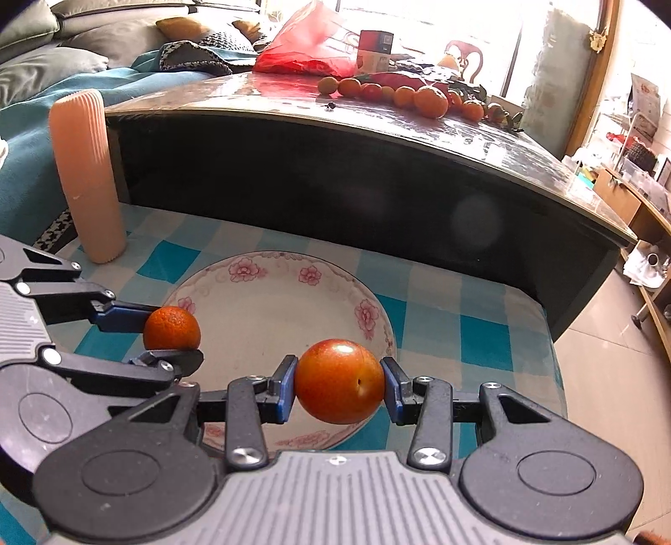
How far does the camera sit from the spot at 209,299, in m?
About 0.257 metres
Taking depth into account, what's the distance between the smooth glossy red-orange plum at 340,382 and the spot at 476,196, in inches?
About 9.1 inches
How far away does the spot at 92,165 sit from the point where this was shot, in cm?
About 20.8 centimetres
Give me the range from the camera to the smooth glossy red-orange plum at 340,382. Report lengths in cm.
About 11.7 centimetres
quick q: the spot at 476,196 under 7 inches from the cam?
No
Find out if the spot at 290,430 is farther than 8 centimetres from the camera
Yes
